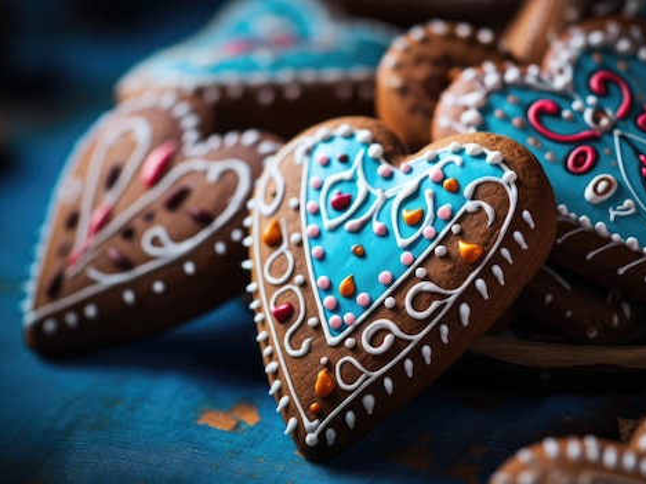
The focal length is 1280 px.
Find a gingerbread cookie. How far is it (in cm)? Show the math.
Pixel: (383, 266)
Edge pixels: (278, 410), (493, 137)
Span in the image = √((493 - 278)² + (410 - 137)²) = 347 px
Physical span ≈ 9.0 cm
Distance = focal length × physical span / span in the image = 1280 × 9.0 / 347 = 33.2 cm
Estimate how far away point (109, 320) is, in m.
0.38
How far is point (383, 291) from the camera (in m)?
0.33
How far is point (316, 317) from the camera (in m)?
0.33
